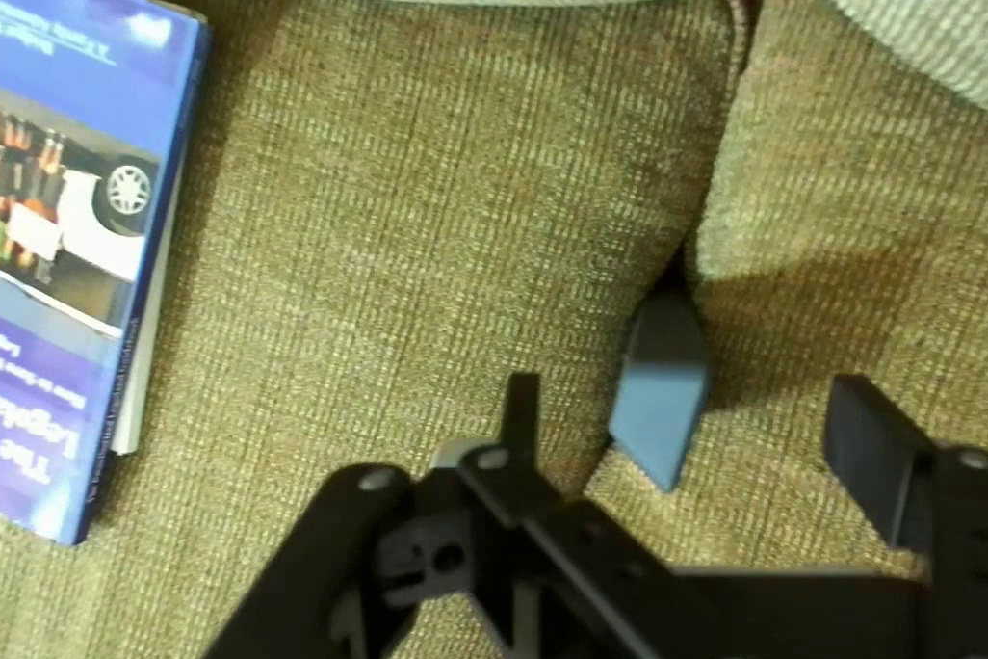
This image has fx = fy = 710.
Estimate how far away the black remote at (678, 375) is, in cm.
22.1
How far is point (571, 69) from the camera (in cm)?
26.5
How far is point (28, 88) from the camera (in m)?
0.28
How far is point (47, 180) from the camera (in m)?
0.28
